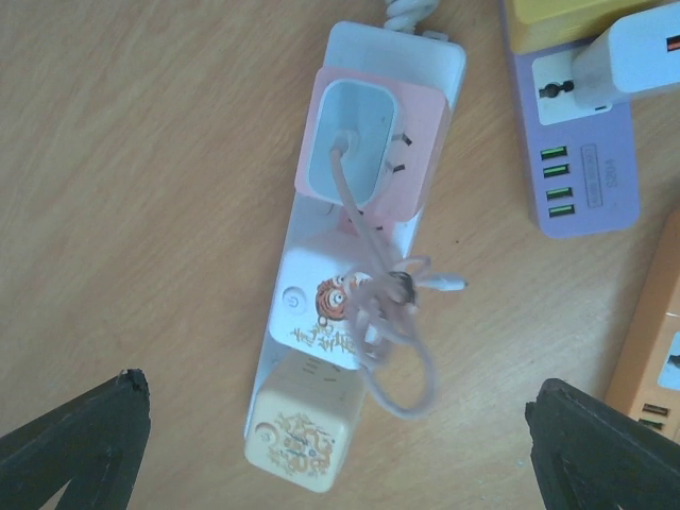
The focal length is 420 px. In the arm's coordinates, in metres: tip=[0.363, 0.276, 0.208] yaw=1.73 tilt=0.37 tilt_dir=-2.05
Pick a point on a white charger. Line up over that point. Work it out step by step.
White charger: at (631, 63)
Going straight down, the gripper lands at: (429, 238)
Gap right in the picture ≈ 0.080 m
Gap up in the picture ≈ 0.088 m
Picture right, in the arm's axes = (cos(yaw), sin(yaw)) = (cos(1.73), sin(1.73)) = (-0.159, 0.987)
Picture up, in the arm's axes = (-sin(yaw), cos(yaw)) = (-0.987, -0.159)
Move = gap right × picture right + gap up × picture up = 0.080 × (-0.159, 0.987) + 0.088 × (-0.987, -0.159) = (-0.100, 0.065) m
New position = tip + move = (0.363, 0.276) + (-0.100, 0.065) = (0.263, 0.341) m
Length of the move = √((-0.100)² + 0.065²) = 0.119 m
Lined up already (within 0.02 m)? 0.119 ≥ 0.02, so no
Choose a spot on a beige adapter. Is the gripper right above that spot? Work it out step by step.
Beige adapter: at (308, 404)
Going straight down, the gripper lands at: (429, 238)
Gap right in the picture ≈ -0.052 m
Gap up in the picture ≈ -0.079 m
Picture right, in the arm's axes = (cos(yaw), sin(yaw)) = (cos(1.73), sin(1.73)) = (-0.159, 0.987)
Picture up, in the arm's axes = (-sin(yaw), cos(yaw)) = (-0.987, -0.159)
Move = gap right × picture right + gap up × picture up = -0.052 × (-0.159, 0.987) + (-0.079) × (-0.987, -0.159) = (0.086, -0.039) m
New position = tip + move = (0.363, 0.276) + (0.086, -0.039) = (0.449, 0.237) m
Length of the move = √(0.086² + (-0.039)²) = 0.094 m
Lined up (within 0.02 m)? 0.094 ≥ 0.02, so no
